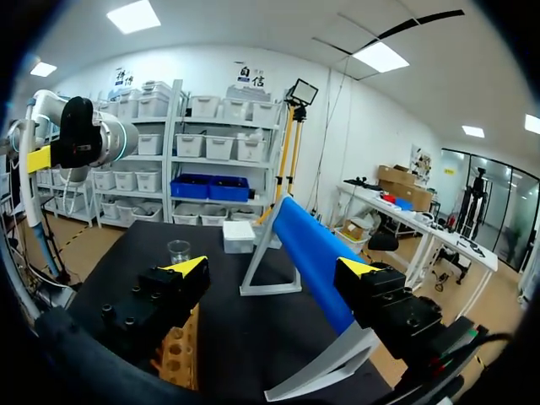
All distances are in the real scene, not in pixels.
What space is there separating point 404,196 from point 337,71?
2.338 metres

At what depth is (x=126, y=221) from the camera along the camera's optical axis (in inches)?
63.35

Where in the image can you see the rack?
(179, 355)

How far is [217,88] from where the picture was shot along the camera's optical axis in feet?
6.364

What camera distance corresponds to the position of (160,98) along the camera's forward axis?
1439 millimetres

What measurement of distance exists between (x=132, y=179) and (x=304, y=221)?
2.113 meters

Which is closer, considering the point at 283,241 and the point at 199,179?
the point at 283,241

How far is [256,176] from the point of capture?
2399mm

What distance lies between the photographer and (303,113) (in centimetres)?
176.9

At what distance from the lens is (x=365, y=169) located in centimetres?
286.0

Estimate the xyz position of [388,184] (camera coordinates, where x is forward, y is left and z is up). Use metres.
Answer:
(2.730, -2.073, 0.237)

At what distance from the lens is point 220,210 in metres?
2.196

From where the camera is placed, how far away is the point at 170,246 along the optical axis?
418 mm

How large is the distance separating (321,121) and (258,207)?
156.0 cm

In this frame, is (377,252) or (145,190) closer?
(145,190)

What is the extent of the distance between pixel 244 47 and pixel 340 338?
112.52 inches

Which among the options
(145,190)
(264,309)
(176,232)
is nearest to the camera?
(264,309)

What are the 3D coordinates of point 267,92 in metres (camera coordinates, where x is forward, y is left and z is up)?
(2.118, 0.079, 1.427)
